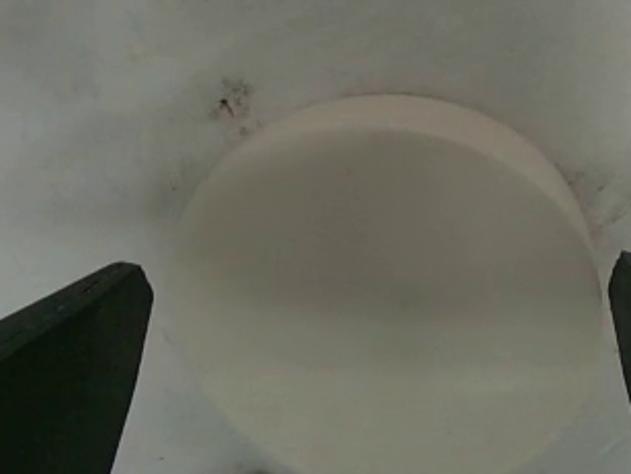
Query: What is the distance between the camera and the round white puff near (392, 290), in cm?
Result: 15.5 centimeters
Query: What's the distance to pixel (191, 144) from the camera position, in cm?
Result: 16.7 centimeters
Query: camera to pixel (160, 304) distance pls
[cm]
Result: 18.7 centimeters
